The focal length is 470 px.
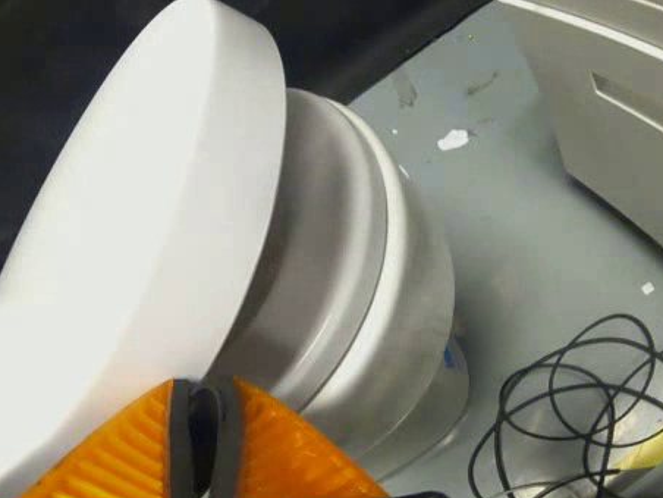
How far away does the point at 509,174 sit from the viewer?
2.898ft

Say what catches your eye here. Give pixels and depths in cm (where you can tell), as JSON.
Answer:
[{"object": "bowl", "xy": [405, 337]}, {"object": "grey floor", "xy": [540, 234], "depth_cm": 77.6}, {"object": "seat", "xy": [341, 234]}]

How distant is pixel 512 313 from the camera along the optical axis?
0.726 metres

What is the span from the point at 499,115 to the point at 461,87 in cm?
17.3

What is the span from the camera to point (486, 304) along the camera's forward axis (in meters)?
0.767

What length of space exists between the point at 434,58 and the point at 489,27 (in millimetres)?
201

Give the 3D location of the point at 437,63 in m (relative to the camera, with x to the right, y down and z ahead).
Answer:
(0.320, -0.554, 1.185)

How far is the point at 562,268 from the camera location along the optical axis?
2.347 ft

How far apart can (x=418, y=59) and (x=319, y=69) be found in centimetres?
29.7

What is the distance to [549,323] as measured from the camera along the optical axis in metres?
0.677

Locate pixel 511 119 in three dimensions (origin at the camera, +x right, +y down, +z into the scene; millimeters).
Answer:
(411, -297, 949)

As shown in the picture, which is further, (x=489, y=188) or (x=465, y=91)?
(x=465, y=91)

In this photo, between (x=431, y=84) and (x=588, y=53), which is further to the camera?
(x=431, y=84)

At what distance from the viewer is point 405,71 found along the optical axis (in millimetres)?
1248

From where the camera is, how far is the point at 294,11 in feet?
3.473

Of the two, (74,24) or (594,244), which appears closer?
(594,244)

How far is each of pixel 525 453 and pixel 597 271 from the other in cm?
32.9

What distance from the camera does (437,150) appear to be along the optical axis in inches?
40.35
